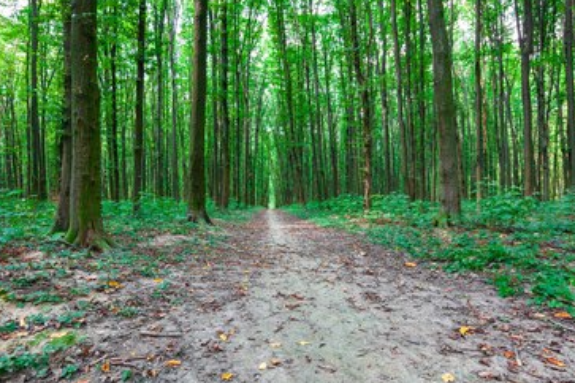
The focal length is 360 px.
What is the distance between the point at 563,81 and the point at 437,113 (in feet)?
64.7

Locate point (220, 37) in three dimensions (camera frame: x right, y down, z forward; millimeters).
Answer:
(-3229, -7400, 17104)

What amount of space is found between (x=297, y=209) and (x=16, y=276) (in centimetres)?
2062

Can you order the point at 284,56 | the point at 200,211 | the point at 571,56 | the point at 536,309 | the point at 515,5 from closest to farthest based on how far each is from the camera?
the point at 536,309 < the point at 200,211 < the point at 571,56 < the point at 515,5 < the point at 284,56

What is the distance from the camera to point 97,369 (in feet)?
9.15

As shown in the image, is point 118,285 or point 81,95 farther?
point 81,95

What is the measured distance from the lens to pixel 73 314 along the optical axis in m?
3.65

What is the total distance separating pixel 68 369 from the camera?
2692mm

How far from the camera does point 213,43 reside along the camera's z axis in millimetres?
16203

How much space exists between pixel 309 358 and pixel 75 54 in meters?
6.23

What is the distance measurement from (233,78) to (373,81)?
980 centimetres

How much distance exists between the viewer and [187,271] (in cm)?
584

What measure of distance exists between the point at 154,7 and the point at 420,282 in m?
16.7

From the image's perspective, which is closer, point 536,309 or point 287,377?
point 287,377

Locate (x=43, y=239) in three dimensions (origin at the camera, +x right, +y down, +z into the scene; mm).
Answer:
(-4539, 904, 6493)

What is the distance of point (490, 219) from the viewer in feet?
29.1

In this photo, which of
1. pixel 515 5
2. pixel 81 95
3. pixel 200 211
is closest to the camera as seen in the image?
pixel 81 95

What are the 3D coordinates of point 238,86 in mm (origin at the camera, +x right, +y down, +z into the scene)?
(-3033, -6393, 21697)

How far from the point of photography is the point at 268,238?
398 inches

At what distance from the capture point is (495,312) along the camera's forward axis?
13.0 ft

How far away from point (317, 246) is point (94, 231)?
4766 mm

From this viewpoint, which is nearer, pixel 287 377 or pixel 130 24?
pixel 287 377

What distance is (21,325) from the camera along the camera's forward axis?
131 inches
